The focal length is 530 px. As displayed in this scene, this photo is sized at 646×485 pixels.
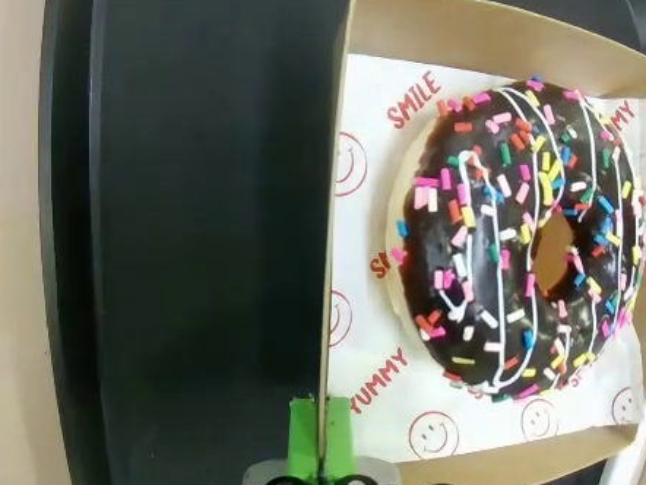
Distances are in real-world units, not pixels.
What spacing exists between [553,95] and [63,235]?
0.500ft

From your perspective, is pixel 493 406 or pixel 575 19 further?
pixel 575 19

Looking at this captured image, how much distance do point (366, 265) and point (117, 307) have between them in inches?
3.60

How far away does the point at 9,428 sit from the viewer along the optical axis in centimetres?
17.0

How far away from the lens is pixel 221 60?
17.1 cm

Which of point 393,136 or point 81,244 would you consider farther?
point 81,244

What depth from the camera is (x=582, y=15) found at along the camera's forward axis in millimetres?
205

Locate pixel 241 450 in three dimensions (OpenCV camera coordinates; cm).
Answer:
(-3.2, 8.2, 19.5)

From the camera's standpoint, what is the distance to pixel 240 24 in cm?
17.0

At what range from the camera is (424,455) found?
153mm

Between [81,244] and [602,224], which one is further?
[81,244]

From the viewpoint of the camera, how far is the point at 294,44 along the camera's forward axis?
0.579 ft

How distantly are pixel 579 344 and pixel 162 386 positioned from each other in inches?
5.58

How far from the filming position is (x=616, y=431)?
0.164 meters

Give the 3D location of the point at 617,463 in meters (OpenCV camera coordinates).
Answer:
(0.169, 0.123, 0.249)

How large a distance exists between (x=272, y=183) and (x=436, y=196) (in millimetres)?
80

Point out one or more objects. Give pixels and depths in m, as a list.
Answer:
- tray (198,200): 0.177 m

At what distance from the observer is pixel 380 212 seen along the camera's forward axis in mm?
141
